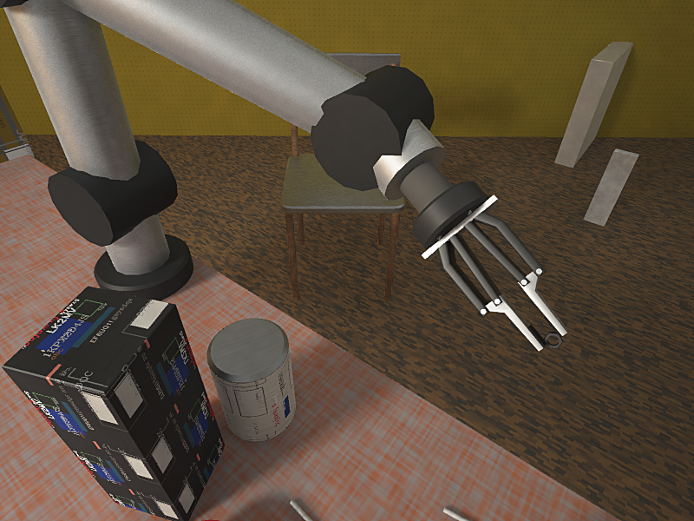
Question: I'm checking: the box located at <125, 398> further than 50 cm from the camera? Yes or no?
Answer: no

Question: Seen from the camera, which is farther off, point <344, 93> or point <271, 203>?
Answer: Point <271, 203> sits farther back.

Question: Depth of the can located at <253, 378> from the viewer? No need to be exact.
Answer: About 36 cm from the camera.

